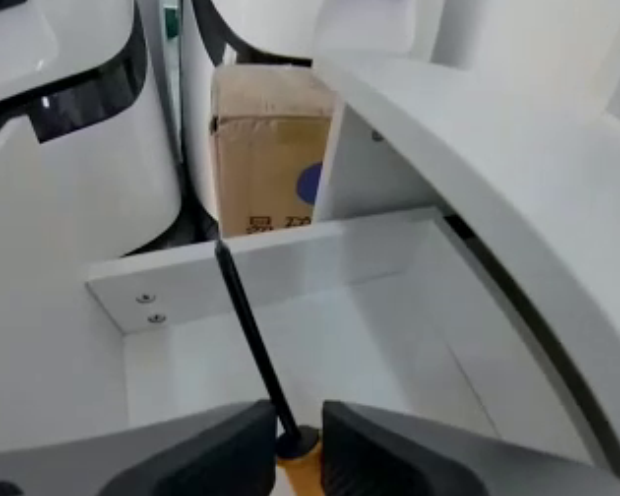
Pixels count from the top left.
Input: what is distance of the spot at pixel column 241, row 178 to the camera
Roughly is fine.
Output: 13 inches.
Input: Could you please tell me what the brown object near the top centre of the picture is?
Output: A cardboard box.
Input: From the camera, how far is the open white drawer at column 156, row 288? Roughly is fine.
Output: 8 inches.
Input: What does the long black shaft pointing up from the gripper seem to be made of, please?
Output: It looks like metal.
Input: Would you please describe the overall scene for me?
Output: A gripper with dark fingers holds a screwdriver with a black shaft and an orange handle over an open white drawer. Behind the drawer are a brown box with a blue mark and some glossy white objects with black trim. A curved white surface extends along the right side.
